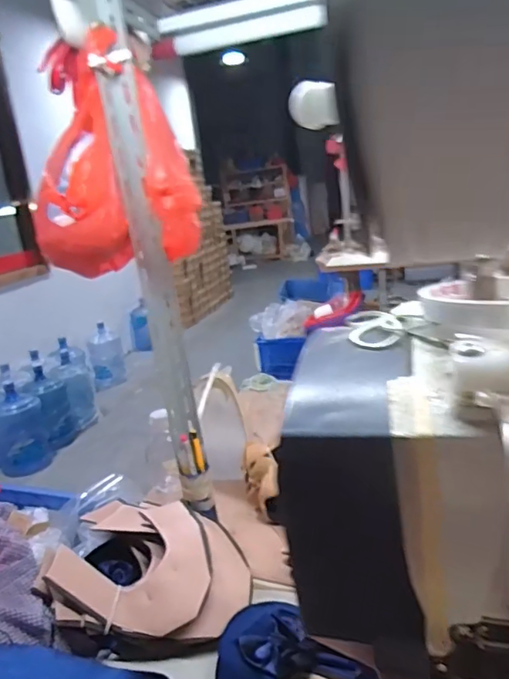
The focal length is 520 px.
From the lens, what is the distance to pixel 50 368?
270.4 cm

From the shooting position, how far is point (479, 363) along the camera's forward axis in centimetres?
18.9

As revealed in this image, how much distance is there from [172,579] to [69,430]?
7.340 ft

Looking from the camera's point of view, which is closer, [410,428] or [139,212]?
[410,428]

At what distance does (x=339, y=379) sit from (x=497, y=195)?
0.112 metres

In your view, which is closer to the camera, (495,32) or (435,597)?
(495,32)

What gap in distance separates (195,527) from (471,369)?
57.1 centimetres

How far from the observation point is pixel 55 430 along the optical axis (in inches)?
101.95

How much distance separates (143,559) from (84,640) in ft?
0.396

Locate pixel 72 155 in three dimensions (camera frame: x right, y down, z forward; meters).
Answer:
(-0.206, -0.208, 0.593)

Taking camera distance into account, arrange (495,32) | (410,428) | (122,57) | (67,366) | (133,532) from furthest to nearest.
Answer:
1. (67,366)
2. (133,532)
3. (122,57)
4. (410,428)
5. (495,32)

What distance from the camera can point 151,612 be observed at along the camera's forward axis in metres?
0.611

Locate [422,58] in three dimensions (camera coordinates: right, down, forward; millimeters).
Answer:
(38, -63, 117)

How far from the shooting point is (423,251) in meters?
0.152

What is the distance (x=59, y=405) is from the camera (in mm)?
2620

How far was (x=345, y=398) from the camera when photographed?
0.713 feet

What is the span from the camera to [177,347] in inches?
28.73

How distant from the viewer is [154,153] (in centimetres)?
59.7

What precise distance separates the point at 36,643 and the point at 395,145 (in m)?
0.643

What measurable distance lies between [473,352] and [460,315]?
0.070 ft

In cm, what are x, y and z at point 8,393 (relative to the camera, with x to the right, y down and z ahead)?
(-115.1, 25.1, 245.4)

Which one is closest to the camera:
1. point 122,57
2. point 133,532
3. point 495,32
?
point 495,32

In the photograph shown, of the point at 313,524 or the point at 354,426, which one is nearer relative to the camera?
the point at 354,426
